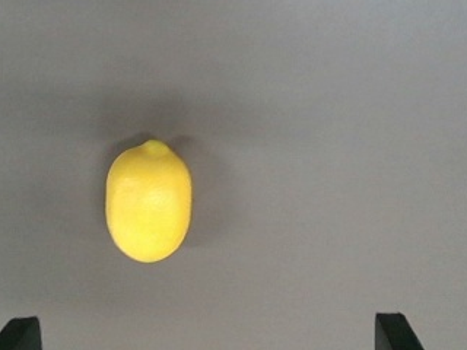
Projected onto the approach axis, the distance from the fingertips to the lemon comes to 23.1 cm.
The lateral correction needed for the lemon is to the left.
